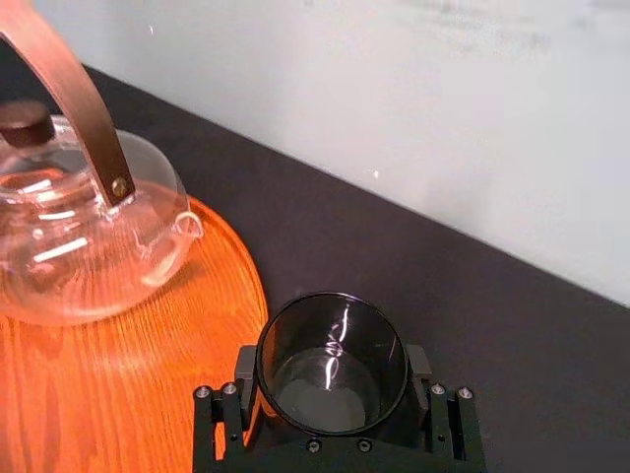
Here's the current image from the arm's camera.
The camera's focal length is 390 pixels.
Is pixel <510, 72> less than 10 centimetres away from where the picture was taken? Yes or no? No.
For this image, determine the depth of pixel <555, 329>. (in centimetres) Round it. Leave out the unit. 27
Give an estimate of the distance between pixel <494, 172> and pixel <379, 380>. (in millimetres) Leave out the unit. 193
